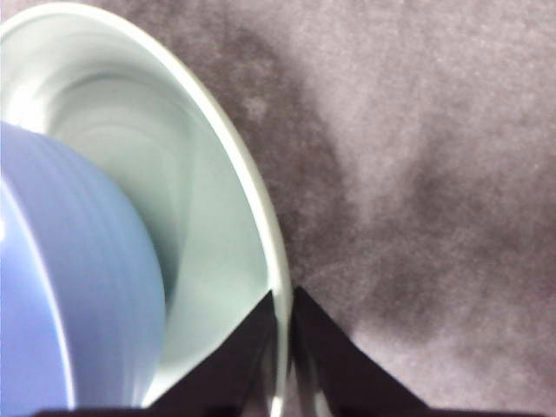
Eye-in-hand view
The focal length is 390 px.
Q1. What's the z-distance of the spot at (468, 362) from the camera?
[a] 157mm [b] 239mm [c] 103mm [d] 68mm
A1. c

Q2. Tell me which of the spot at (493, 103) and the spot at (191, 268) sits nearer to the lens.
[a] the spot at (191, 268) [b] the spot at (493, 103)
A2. b

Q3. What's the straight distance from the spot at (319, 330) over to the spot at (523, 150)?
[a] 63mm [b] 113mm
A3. a

